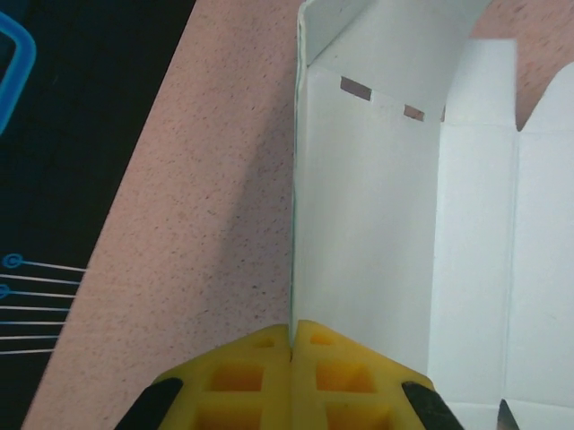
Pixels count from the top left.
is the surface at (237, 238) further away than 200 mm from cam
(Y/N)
Y

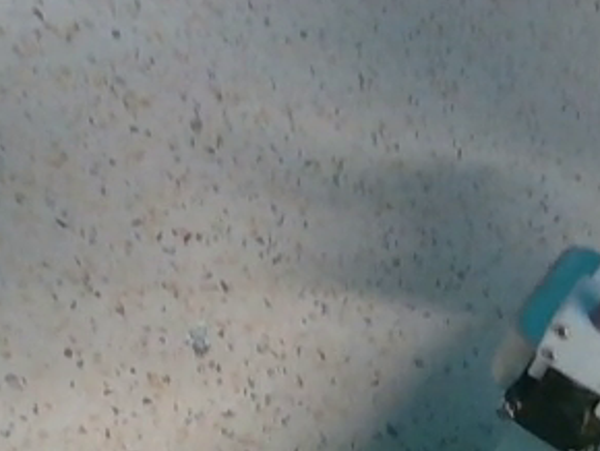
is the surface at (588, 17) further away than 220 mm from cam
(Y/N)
Y

